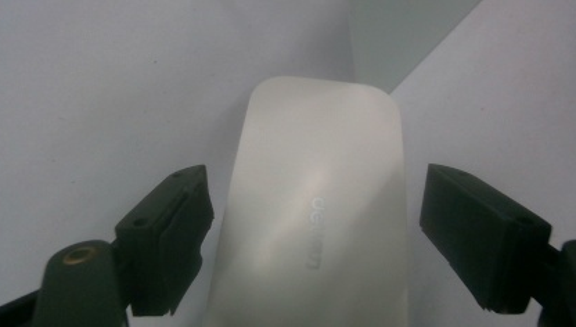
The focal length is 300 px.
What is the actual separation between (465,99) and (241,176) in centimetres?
12.4

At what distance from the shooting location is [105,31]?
0.169 m

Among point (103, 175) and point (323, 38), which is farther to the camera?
point (323, 38)

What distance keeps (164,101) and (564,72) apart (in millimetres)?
212

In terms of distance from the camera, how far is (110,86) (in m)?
0.157

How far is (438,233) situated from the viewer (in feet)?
0.289

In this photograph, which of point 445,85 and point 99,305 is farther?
point 445,85

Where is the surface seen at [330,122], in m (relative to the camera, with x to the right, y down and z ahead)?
(0.017, -0.016, 0.119)

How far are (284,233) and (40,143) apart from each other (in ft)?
0.433

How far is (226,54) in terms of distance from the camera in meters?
0.164

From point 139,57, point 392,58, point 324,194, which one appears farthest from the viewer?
point 139,57

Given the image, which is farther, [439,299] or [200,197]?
[439,299]

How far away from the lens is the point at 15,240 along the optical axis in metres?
0.129

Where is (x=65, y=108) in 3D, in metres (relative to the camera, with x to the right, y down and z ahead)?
(-0.113, -0.028, 0.152)

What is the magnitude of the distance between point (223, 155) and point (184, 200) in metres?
0.067

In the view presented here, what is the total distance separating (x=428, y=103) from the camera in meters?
0.153

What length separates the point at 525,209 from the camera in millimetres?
68

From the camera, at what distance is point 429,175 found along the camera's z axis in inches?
3.67

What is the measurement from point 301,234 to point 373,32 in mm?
84

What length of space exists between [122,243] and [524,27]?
0.223 meters

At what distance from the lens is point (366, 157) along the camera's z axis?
0.370 feet

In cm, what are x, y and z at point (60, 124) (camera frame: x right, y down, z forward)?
(-11.4, -2.0, 14.9)

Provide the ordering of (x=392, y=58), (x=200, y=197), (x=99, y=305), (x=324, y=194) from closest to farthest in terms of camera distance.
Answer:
(x=99, y=305)
(x=200, y=197)
(x=324, y=194)
(x=392, y=58)
